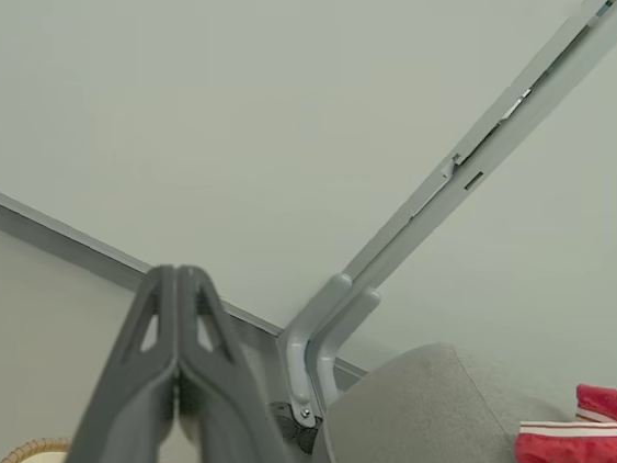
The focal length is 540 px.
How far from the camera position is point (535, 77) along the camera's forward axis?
2.872 ft

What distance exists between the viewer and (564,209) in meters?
1.00

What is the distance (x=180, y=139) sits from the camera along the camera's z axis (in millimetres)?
793

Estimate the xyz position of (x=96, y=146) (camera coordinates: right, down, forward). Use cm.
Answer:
(-31.1, -13.1, 76.7)

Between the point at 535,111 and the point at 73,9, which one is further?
the point at 535,111

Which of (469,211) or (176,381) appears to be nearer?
(176,381)

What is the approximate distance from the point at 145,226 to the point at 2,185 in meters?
0.24

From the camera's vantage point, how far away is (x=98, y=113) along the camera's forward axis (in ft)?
2.44

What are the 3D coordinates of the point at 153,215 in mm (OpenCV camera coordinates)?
(-245, -27, 847)

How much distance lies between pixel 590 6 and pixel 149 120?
0.61 m

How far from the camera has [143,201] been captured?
2.724 ft

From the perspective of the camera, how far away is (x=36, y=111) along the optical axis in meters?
0.72

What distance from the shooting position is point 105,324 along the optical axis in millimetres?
822

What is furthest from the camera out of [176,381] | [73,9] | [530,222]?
[530,222]

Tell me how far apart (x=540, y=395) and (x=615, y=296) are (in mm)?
481

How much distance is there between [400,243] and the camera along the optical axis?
97.4 centimetres

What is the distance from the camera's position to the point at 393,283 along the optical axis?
101.6 centimetres

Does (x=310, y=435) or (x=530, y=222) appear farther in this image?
(x=530, y=222)

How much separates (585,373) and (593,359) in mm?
33

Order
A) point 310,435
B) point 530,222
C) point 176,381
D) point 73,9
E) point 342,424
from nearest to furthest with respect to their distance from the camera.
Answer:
point 176,381 < point 73,9 < point 342,424 < point 310,435 < point 530,222

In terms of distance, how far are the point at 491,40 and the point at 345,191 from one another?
28.0cm

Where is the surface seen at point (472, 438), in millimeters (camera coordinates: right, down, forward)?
(174, 225, 638)

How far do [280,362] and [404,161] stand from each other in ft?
1.42
